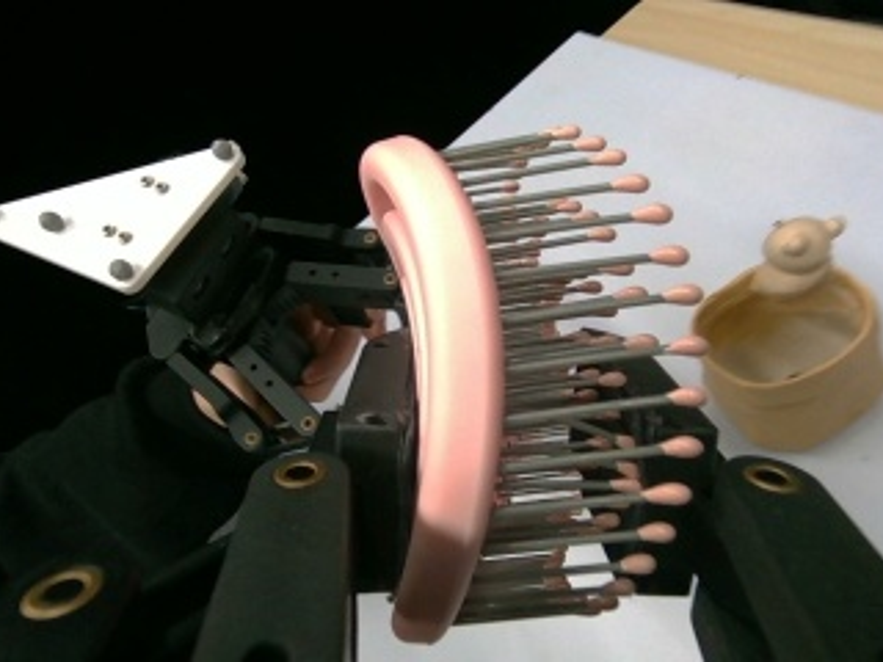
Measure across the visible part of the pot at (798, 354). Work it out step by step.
Physical size ≈ 9.4 cm
Edge pixels: (760, 264), (826, 440)
Size in pixels = √((826 - 760)² + (440 - 264)²) = 188 px
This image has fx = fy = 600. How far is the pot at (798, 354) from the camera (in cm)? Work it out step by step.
Depth = focal length × physical size / size in pixels = 600 × 9.4 / 188 = 30.0 cm
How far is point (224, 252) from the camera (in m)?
0.24
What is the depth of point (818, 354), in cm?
31.2
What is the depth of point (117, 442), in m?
0.33
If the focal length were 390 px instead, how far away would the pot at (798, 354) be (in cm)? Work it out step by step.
Depth = focal length × physical size / size in pixels = 390 × 9.4 / 188 = 19.5 cm
